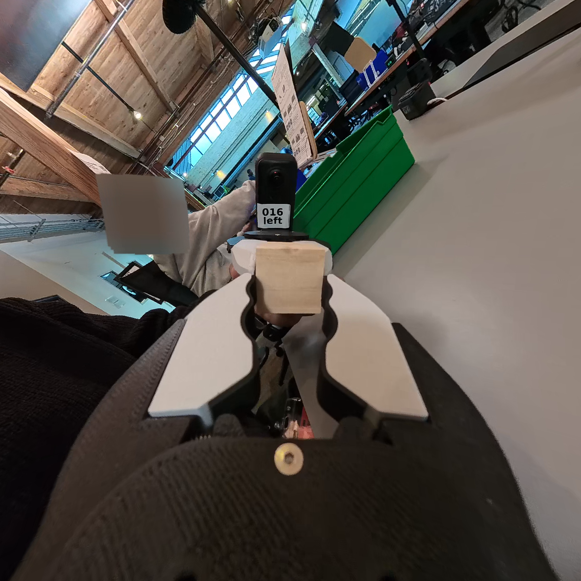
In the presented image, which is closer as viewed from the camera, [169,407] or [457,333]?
[169,407]

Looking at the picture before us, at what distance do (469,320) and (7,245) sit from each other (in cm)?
503.1

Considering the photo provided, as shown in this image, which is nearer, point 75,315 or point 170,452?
point 170,452

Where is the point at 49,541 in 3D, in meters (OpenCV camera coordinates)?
(-0.042, 0.044, 0.043)

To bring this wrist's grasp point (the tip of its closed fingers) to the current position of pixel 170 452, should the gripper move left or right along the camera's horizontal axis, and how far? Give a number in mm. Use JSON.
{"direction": "left", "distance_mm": 25}

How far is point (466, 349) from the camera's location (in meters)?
0.168

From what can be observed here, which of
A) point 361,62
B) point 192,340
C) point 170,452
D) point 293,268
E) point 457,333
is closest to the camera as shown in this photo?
point 170,452

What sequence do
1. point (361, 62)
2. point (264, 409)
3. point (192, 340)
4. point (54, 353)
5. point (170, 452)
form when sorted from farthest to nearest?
point (361, 62), point (264, 409), point (54, 353), point (192, 340), point (170, 452)

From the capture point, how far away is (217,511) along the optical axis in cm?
4.3

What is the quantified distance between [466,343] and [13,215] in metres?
5.472

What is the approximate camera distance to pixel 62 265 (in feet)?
12.196

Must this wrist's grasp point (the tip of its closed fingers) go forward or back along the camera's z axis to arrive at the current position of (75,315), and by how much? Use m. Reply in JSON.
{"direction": "forward", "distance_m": 0.206}

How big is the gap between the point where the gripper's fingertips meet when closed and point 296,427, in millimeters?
255

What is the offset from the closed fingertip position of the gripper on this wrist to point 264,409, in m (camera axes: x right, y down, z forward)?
(-0.046, 0.218, 0.287)

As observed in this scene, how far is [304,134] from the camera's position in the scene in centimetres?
113.6

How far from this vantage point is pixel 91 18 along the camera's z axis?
2699 mm

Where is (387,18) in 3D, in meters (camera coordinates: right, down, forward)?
(1.491, -4.194, 3.760)

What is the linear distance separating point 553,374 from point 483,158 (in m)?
0.281

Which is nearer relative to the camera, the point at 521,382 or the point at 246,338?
the point at 246,338

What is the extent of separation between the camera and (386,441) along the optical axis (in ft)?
0.201

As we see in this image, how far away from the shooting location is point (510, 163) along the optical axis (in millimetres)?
255

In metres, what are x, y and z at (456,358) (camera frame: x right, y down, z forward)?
(0.115, 0.047, 0.169)

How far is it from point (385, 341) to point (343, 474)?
1.87 inches

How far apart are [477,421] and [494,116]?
45.7 centimetres

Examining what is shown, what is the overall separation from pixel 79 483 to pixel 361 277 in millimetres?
315

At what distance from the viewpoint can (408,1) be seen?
4.037 m

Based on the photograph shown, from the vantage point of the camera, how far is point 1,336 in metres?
0.267
